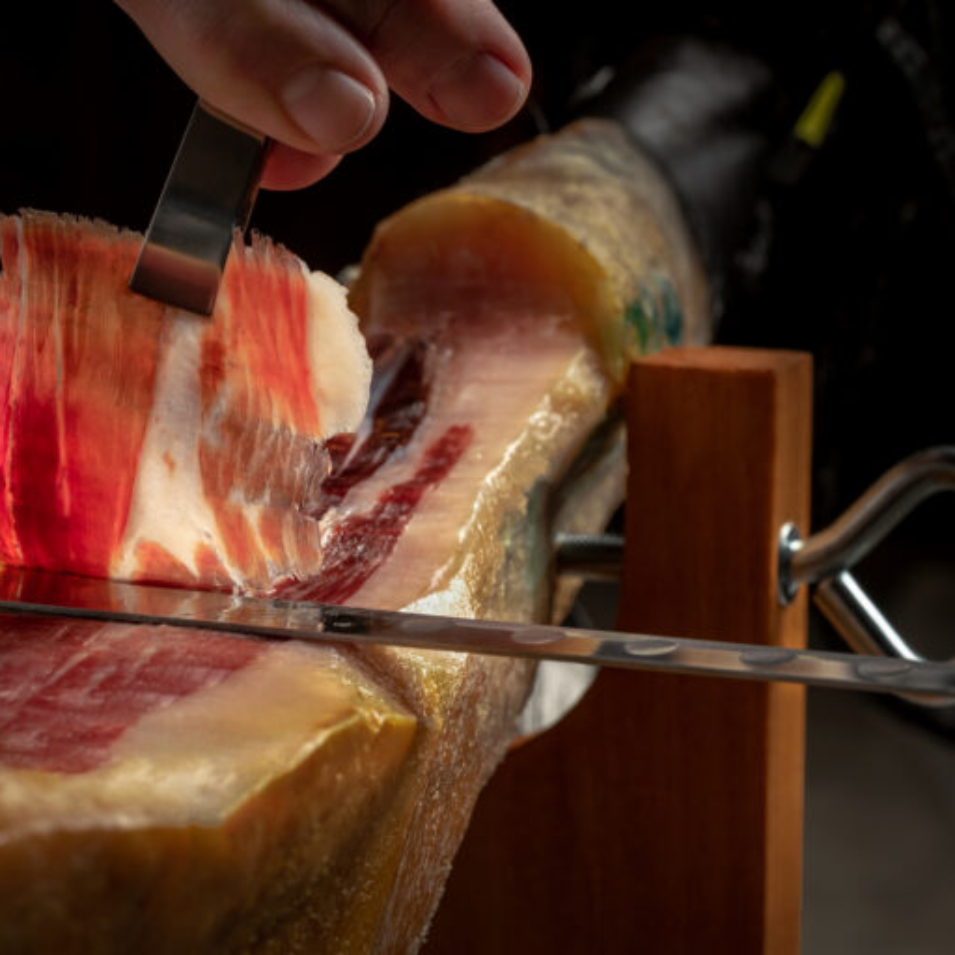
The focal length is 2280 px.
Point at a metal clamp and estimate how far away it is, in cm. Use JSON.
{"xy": [862, 538], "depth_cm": 42.5}
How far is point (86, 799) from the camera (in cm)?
27.9
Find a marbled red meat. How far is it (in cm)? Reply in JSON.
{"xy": [153, 411], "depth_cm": 35.7}
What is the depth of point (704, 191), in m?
0.584
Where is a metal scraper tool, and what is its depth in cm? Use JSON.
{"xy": [200, 211], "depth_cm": 34.9}
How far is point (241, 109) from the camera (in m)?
0.339
